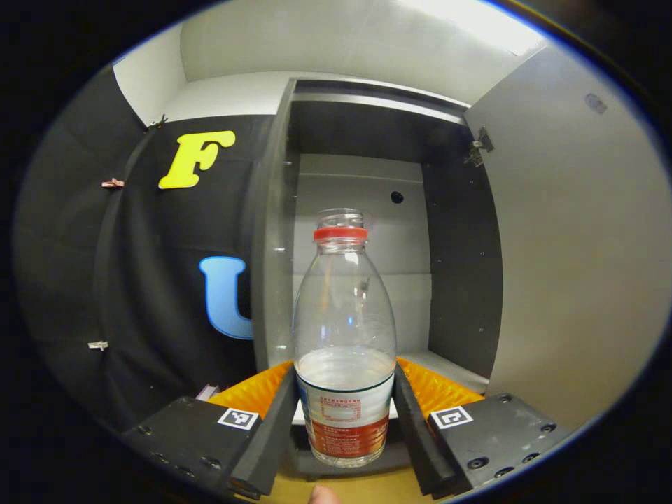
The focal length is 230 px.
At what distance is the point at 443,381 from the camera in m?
0.092

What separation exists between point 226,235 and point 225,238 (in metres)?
0.010

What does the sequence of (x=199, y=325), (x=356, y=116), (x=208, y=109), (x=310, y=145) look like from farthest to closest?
(x=208, y=109)
(x=199, y=325)
(x=310, y=145)
(x=356, y=116)

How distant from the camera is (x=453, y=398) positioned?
73 millimetres

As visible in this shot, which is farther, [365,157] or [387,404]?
[365,157]

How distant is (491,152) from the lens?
0.281 metres

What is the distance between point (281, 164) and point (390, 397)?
1.051 feet

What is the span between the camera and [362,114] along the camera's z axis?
1.159 feet

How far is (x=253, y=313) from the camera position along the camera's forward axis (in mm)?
215

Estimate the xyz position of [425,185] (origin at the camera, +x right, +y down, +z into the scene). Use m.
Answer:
(0.240, -0.203, 0.543)

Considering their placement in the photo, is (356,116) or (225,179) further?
(225,179)

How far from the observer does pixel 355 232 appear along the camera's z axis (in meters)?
0.113

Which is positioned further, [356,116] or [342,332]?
[356,116]

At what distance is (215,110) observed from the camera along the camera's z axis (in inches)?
30.29

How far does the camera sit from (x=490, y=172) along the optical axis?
29.4cm

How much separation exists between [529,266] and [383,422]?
11.07 inches

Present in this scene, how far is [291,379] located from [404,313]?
43.7 cm

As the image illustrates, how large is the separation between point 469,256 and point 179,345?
2.801 ft

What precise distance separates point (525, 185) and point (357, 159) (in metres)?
0.437

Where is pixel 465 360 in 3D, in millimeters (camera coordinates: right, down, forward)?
(249, 238, 332)

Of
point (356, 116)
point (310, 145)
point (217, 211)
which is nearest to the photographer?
point (356, 116)

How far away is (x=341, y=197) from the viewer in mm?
533

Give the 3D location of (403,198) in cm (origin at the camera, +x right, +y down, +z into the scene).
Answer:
(17.6, -16.0, 55.1)
